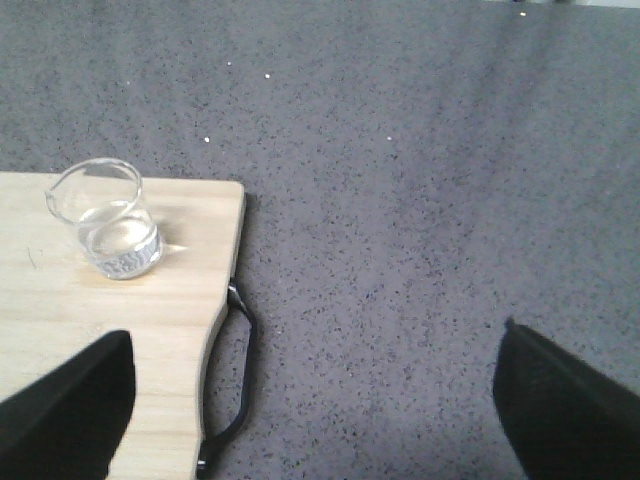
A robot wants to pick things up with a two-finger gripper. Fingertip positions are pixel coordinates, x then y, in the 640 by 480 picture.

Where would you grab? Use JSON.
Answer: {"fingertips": [[49, 250], [170, 199]]}

